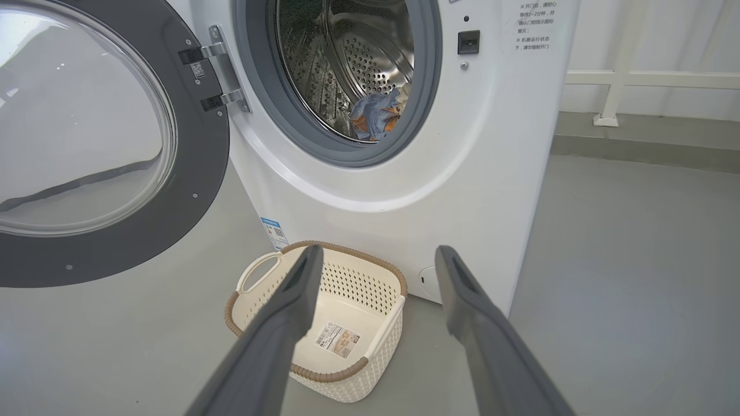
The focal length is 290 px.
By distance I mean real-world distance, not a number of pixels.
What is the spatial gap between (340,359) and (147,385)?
0.374 metres

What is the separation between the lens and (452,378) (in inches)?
17.32

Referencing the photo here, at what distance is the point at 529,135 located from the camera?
0.288m

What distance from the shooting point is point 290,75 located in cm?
51.0

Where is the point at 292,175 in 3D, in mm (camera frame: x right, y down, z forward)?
(-145, -57, 544)

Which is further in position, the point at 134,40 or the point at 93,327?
the point at 93,327

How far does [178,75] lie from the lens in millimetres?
410

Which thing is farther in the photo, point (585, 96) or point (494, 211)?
point (585, 96)

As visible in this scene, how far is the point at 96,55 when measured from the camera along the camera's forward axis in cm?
33.2

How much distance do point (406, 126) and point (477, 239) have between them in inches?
7.31

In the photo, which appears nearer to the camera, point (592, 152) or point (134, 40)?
point (134, 40)

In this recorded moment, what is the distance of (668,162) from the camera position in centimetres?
80.5

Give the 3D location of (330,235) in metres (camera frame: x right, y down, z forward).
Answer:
(-0.077, 0.062, 0.583)

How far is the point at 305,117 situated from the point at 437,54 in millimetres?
281

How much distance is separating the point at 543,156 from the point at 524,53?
0.104 metres

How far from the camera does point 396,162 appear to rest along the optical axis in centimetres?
41.9

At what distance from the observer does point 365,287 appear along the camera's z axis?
555mm

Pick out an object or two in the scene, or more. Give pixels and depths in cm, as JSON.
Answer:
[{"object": "drum", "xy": [358, 58], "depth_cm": 66.3}, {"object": "grey gasket", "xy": [347, 152], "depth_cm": 45.2}, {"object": "clothes", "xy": [376, 118], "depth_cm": 52.9}]
